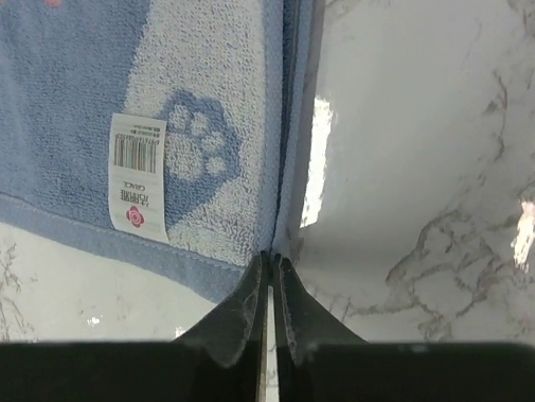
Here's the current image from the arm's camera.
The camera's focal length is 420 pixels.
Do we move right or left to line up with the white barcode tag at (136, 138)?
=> Left
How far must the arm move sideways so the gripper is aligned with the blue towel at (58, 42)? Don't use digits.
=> Left nine centimetres
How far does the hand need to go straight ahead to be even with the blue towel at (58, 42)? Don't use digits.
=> Nine centimetres
